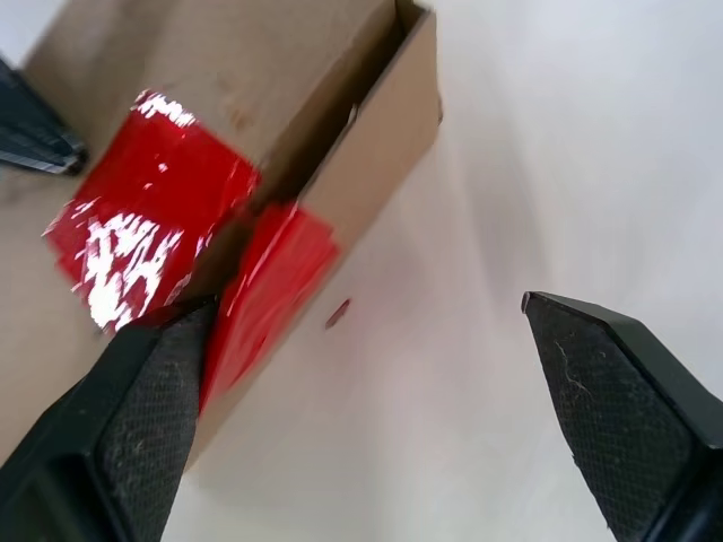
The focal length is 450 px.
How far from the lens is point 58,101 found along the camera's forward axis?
11.0 cm

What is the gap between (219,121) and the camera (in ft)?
0.32

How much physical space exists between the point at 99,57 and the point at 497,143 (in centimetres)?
11.0

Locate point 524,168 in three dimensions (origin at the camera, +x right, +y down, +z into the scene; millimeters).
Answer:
(50, -29, 131)

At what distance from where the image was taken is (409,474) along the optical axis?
0.410 ft

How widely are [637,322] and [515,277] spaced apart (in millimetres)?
52

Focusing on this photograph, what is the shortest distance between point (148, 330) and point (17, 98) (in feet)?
0.23

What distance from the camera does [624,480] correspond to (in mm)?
68

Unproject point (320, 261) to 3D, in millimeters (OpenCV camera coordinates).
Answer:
(-9, -2, 116)

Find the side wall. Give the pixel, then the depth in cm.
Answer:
(271,271), 9.4 cm

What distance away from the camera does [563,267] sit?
0.12 metres

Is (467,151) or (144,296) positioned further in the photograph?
(467,151)

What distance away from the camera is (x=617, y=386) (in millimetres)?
70

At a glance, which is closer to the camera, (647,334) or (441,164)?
(647,334)

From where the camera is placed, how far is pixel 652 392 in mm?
63

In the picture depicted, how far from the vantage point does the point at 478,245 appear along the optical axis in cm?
13.1

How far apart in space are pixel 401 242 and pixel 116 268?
7.9 cm

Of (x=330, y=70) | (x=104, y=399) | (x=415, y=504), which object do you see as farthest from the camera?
(x=415, y=504)
